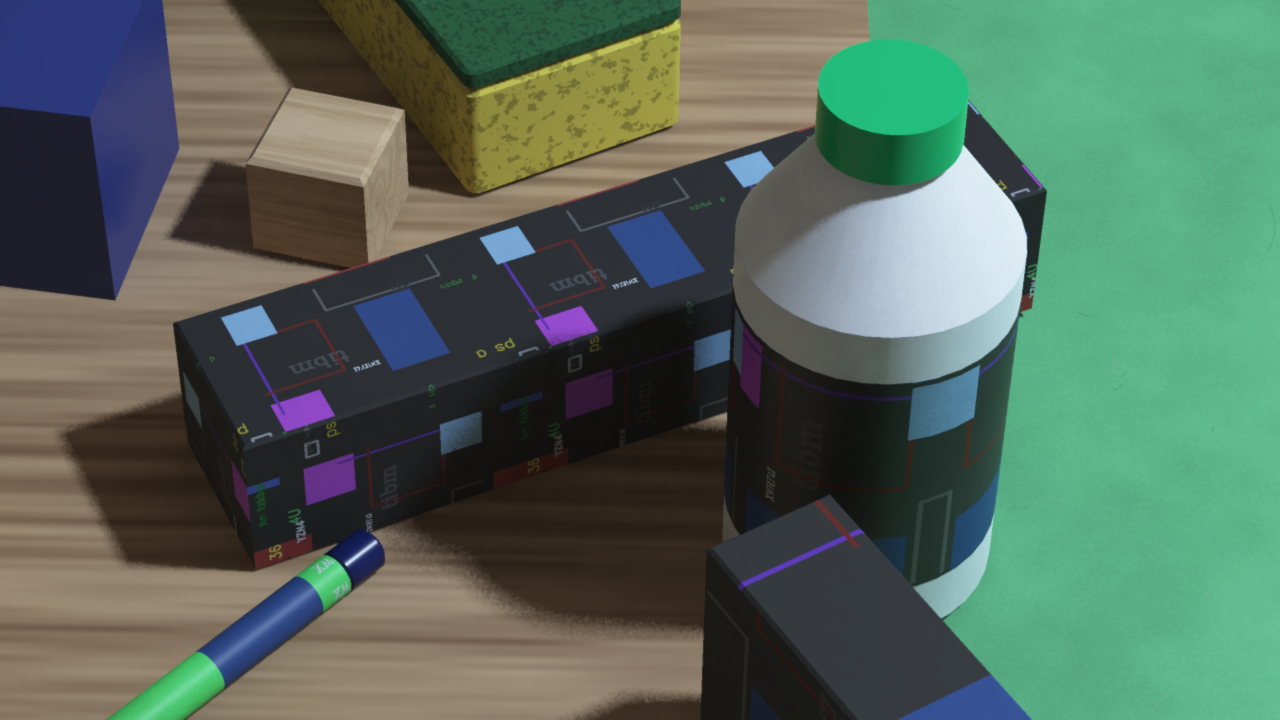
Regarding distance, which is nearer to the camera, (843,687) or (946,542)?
(843,687)

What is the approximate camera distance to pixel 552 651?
0.712m

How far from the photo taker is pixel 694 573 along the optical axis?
0.729 m

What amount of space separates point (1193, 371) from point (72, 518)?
267 mm

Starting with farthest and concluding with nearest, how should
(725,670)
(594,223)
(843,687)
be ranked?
(594,223)
(725,670)
(843,687)

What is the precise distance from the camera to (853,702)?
61.9cm

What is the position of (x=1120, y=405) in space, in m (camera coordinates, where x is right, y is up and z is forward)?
(0.114, -0.011, 0.772)

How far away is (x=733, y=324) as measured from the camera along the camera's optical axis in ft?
2.249

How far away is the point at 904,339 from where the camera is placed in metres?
0.653

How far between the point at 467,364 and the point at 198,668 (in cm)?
8.9

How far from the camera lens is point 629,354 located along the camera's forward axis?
737 millimetres

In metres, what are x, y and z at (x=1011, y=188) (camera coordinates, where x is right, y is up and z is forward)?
(0.087, 0.040, 0.764)

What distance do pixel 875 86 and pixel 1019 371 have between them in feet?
0.499

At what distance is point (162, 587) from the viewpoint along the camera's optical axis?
0.724 m

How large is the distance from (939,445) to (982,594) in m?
0.063

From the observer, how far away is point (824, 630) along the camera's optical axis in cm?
63.2

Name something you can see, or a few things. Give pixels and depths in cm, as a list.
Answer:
- bottle (878, 322): 65.2 cm
- block (327, 178): 78.0 cm

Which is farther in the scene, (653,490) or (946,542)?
(653,490)
